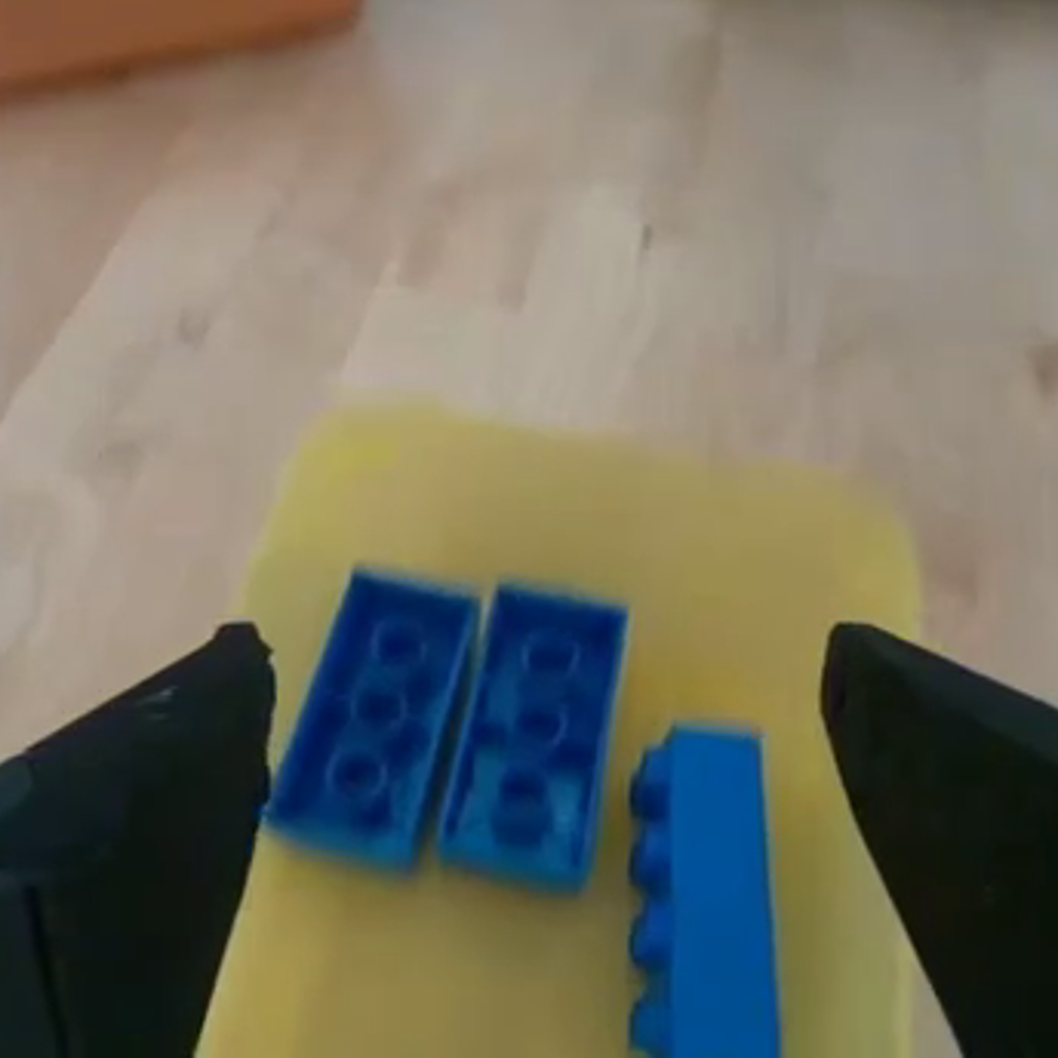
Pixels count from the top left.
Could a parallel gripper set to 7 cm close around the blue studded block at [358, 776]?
Yes.
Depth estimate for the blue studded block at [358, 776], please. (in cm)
21.4 cm.
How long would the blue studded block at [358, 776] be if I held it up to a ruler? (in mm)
63 mm.
